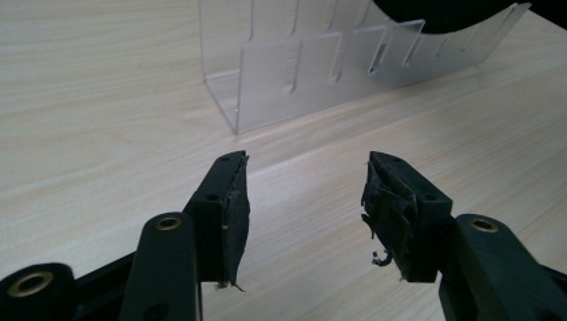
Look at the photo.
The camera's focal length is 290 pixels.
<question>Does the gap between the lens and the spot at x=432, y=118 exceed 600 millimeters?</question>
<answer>no</answer>
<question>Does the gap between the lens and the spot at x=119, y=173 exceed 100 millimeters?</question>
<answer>yes</answer>
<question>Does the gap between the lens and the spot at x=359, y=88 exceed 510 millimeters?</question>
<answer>no</answer>
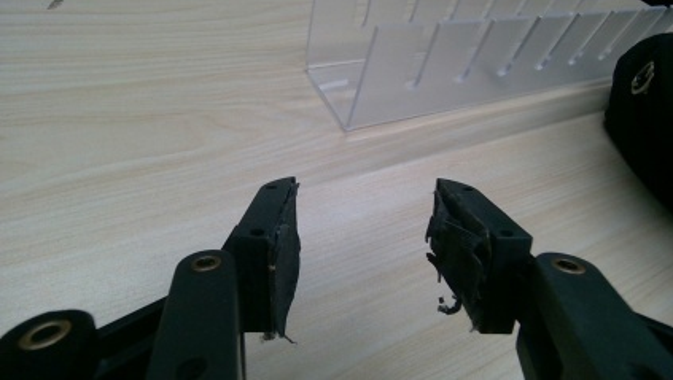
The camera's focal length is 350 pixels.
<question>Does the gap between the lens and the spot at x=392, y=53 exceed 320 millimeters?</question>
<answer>no</answer>
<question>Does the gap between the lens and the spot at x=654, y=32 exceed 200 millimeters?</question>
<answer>yes</answer>
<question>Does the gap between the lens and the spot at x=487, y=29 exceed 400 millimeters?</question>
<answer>no</answer>
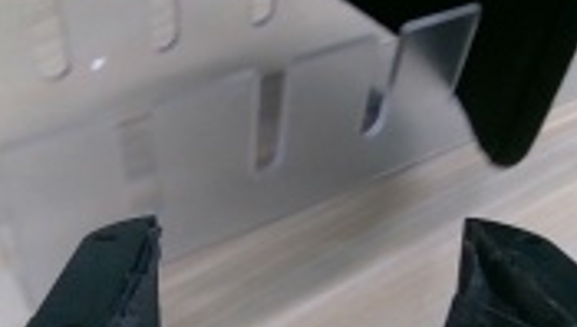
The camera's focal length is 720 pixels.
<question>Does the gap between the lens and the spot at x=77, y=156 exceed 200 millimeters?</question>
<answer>no</answer>
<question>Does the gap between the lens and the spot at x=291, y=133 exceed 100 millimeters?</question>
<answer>yes</answer>
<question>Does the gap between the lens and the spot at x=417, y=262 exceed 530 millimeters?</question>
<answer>no</answer>
